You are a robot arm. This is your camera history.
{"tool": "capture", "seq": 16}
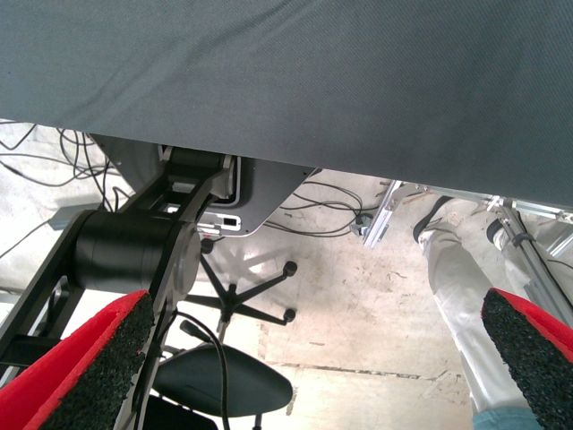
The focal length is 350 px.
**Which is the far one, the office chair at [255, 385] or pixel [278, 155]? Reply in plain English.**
The office chair at [255, 385] is more distant.

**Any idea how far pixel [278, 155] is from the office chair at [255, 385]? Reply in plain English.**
Estimated: 48.7 in.

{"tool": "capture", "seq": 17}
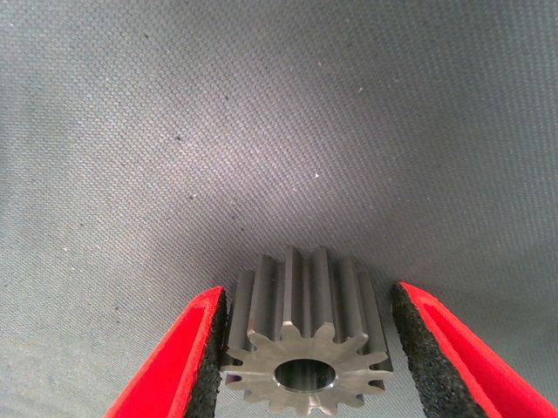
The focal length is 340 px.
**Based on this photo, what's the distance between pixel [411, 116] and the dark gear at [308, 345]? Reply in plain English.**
It comes to 2.0 in.

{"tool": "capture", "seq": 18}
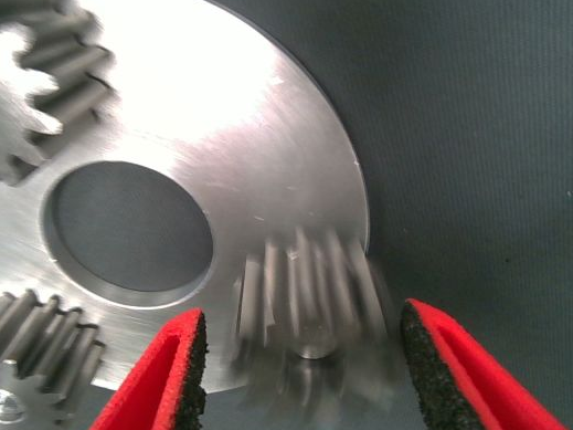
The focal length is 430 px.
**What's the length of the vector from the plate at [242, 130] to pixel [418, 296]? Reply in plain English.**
Roughly 3.1 in.

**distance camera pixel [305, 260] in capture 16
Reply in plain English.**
Somewhere near 64.7 in.

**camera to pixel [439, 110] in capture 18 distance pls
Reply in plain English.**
I'd say 4.3 in.

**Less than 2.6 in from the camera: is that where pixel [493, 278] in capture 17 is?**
no

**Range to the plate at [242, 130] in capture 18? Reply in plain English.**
The plate at [242, 130] in capture 18 sits about 4.1 in away.

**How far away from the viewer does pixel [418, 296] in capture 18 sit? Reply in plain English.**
I'd say 5.4 in.

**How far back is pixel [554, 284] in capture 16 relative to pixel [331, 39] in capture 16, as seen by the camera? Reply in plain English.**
About 27.8 in further away.

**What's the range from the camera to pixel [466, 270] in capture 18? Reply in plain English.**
Roughly 5.2 in.

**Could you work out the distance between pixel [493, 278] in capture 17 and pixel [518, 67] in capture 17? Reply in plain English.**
The distance is about 2.2 in.

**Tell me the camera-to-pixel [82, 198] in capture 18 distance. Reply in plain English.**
Pixel [82, 198] in capture 18 sits about 4.7 in away.

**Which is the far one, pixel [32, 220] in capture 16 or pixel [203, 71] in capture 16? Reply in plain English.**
I'd go with pixel [32, 220] in capture 16.

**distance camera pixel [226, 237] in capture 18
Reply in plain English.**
It's roughly 4.7 in from the lens.

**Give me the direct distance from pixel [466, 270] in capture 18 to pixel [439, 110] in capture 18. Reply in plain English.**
The distance is about 2.1 in.

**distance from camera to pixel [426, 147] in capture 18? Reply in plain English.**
The depth is 4.4 in.

